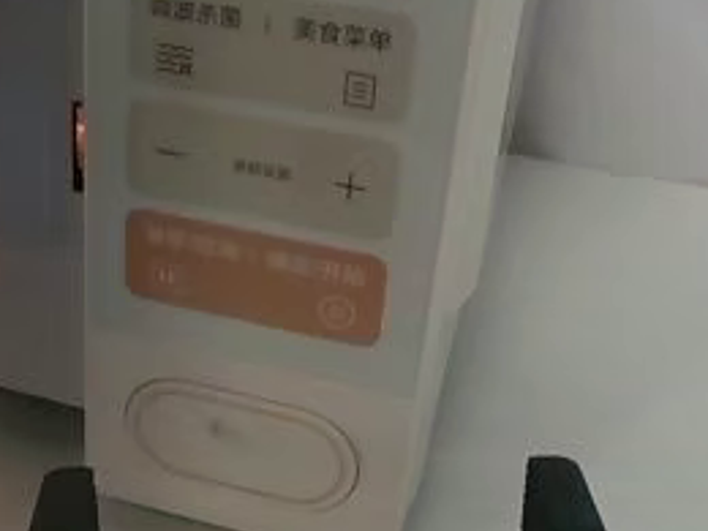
Q1. The button, length end to end? Measure in centimeters.
A1. 5.6 centimeters

